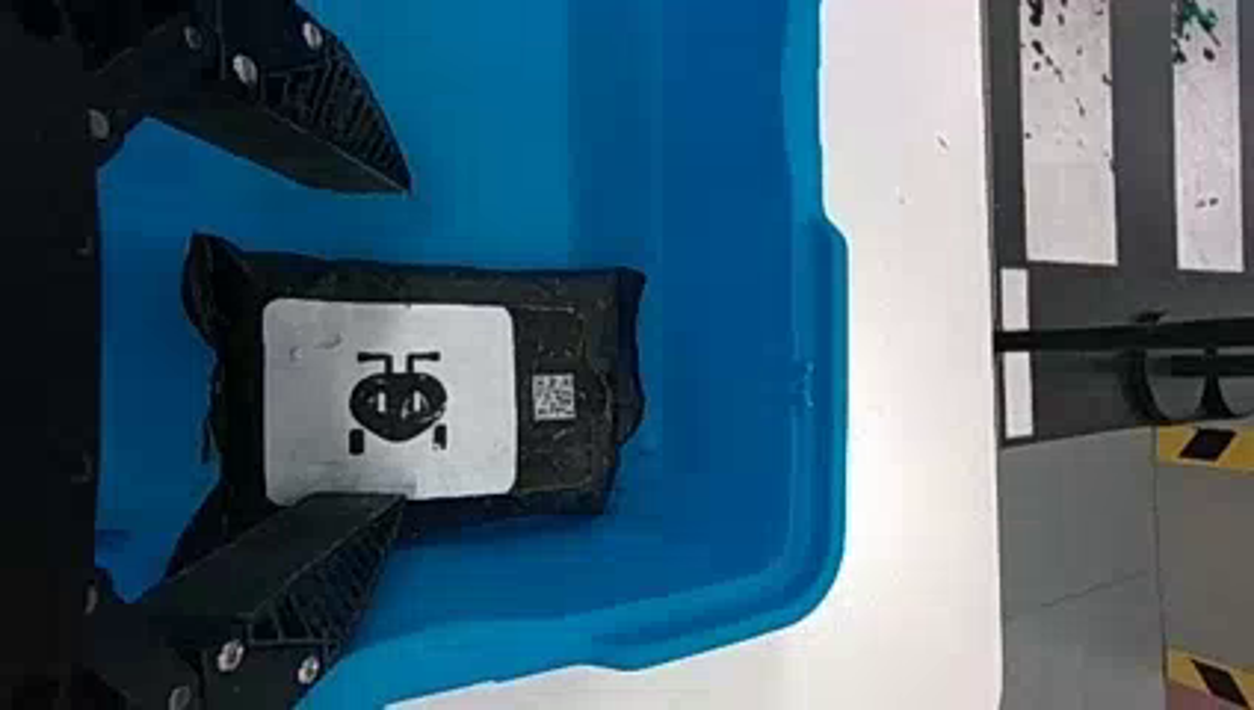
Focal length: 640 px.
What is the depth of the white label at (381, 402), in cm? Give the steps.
Physical span ≈ 6.5 cm
Edges: (264, 402), (516, 402)
Span in pixels = 516 - 264 = 252 px
Distance from the camera = focal length · physical span / span in pixels = 640 · 6.5 / 252 = 16.5 cm
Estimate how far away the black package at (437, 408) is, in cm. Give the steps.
Physical span ≈ 12.6 cm
Edges: (213, 402), (639, 415)
Span in pixels = √((639 - 213)² + (415 - 402)²) = 426 px
Distance from the camera = focal length · physical span / span in pixels = 640 · 12.6 / 426 = 18.9 cm
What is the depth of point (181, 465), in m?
0.183
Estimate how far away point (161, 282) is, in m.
0.181
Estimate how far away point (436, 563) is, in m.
0.174
